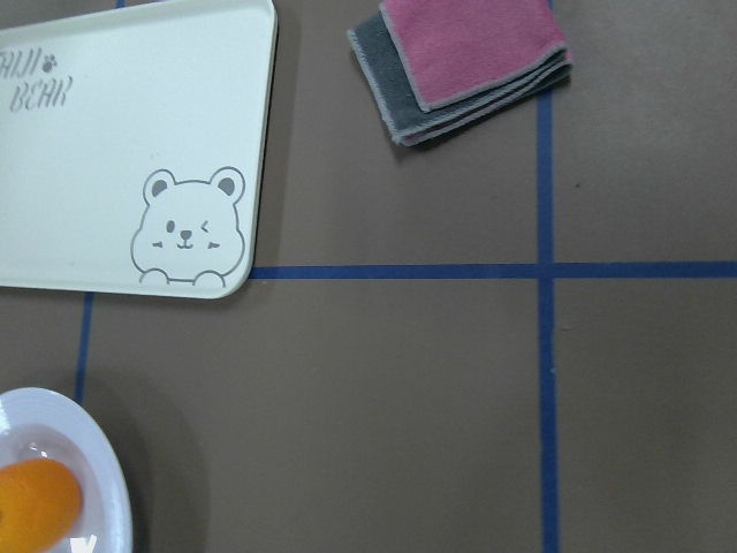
Input: Range to the surface at (518, 235) in inches? Answer in a sentence.
Output: Relative to the camera, the surface at (518, 235) sits at a depth of 13.9 inches.
Input: Tell me whether the surface at (39, 521) is closer to the camera than the surface at (119, 29).
Output: yes
Input: Where along the depth axis is the surface at (435, 391), counting from the camera in inches? Answer in a sentence.
Output: The estimated depth of the surface at (435, 391) from the camera is 14.1 inches.
Input: If I'm looking through this camera, how far away is the surface at (557, 234) in inches? Answer in a sentence.
Output: The distance from the camera to the surface at (557, 234) is 13.6 inches.
Input: Estimate the camera's range to the surface at (198, 468). In inches, please. Answer in a sentence.
Output: The estimated depth of the surface at (198, 468) from the camera is 16.3 inches.
Input: For this image, determine the depth of the surface at (694, 303). In inches, please. Answer in a sentence.
Output: The distance from the camera to the surface at (694, 303) is 12.3 inches.
